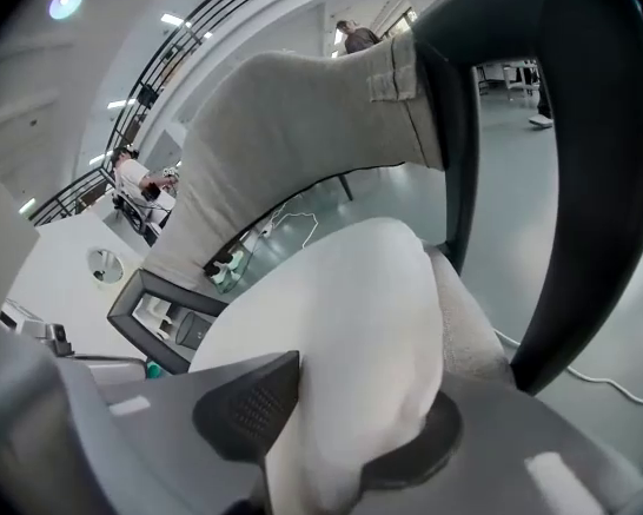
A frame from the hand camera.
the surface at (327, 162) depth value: 0.240 metres
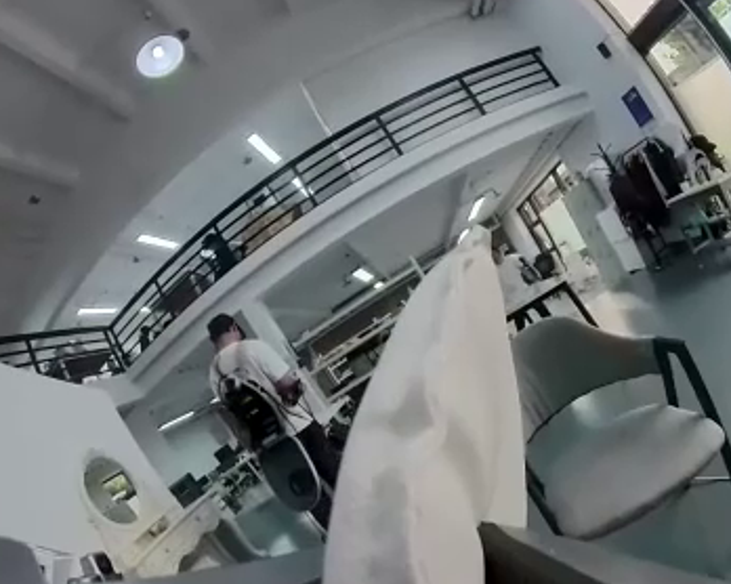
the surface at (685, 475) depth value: 0.323 metres
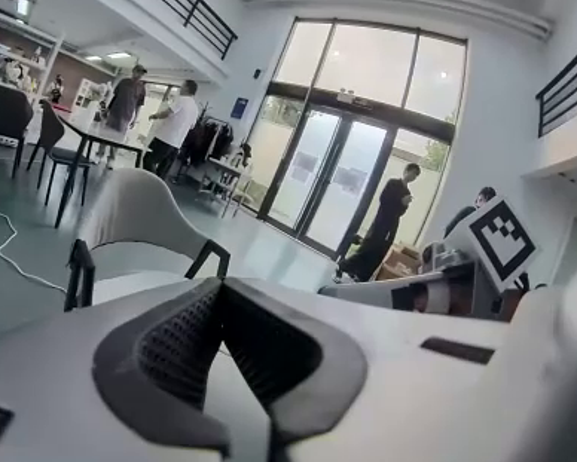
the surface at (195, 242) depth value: 0.811 metres
